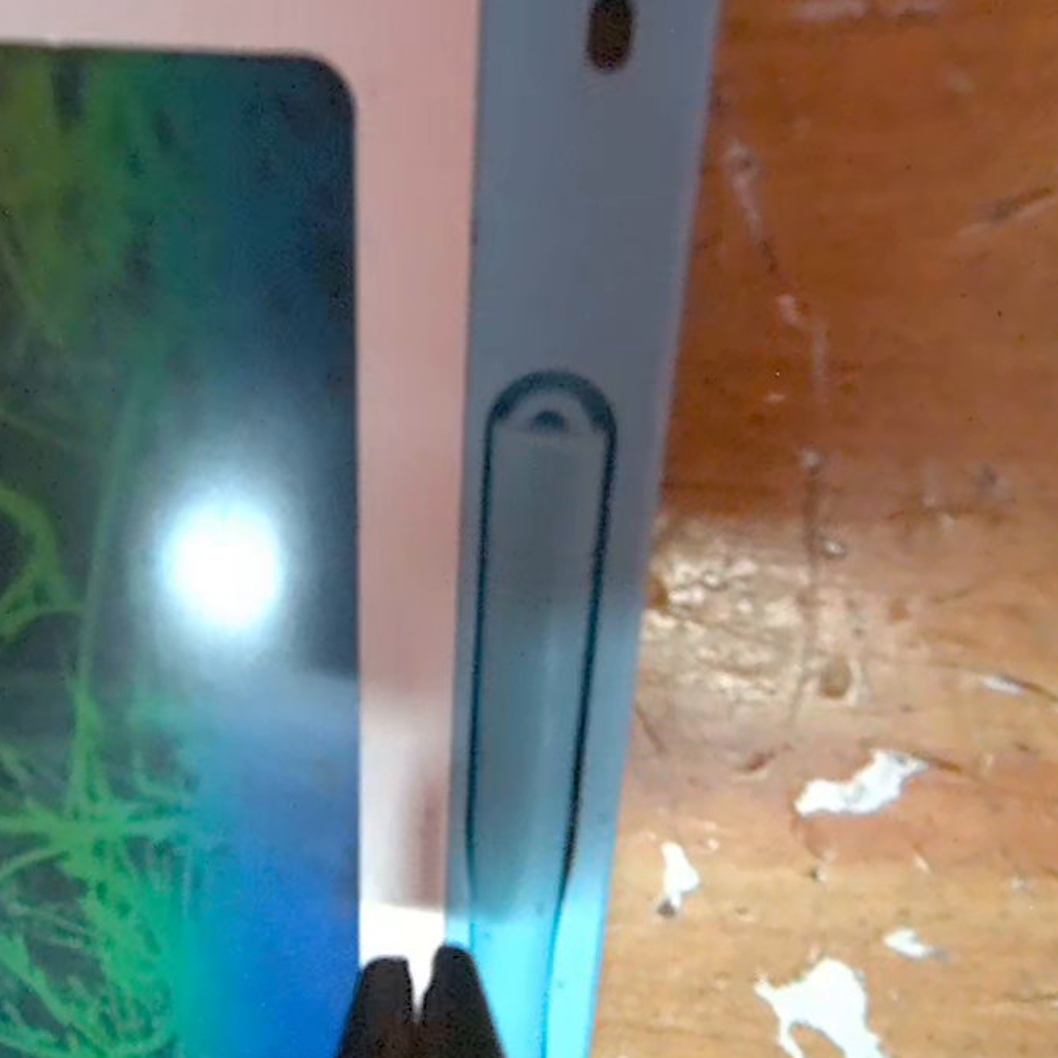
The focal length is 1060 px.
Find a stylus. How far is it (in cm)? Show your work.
Location: (535, 635)
Edge pixels: (470, 734), (584, 746)
Size in pixels = √((584 - 470)² + (746 - 734)²) = 115 px
Real size ≈ 1.0 cm
Depth = focal length × real size / size in pixels = 1060 × 1.0 / 115 = 9.2 cm
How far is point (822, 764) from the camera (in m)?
0.100
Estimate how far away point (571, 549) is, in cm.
8.7
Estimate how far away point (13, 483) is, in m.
0.090
